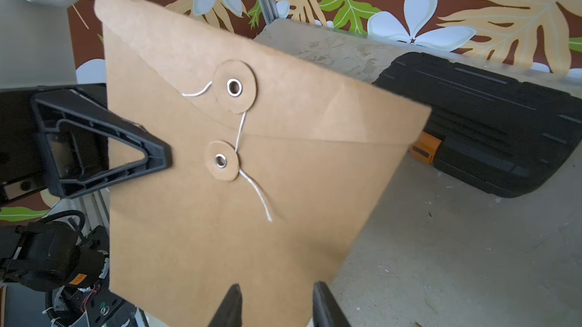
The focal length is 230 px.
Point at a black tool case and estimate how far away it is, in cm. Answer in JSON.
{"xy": [509, 127], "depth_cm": 29.3}
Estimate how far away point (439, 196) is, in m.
0.339
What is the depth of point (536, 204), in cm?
29.8
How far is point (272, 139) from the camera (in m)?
0.120
